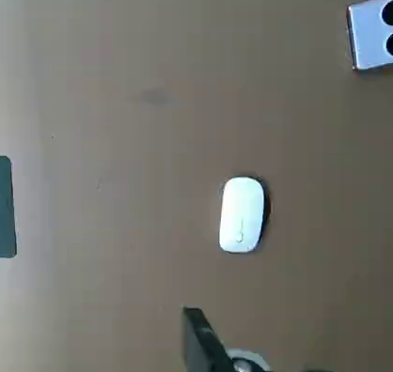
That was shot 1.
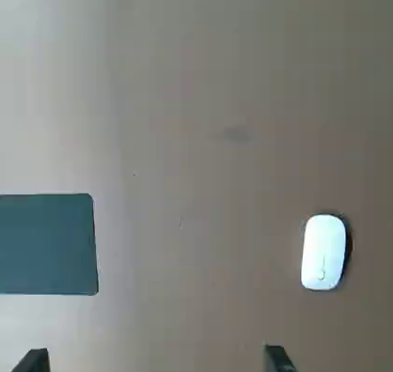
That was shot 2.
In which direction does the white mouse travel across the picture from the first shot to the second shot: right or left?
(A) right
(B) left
(A)

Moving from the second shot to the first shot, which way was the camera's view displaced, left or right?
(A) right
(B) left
(A)

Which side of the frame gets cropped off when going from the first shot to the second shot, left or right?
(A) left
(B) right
(B)

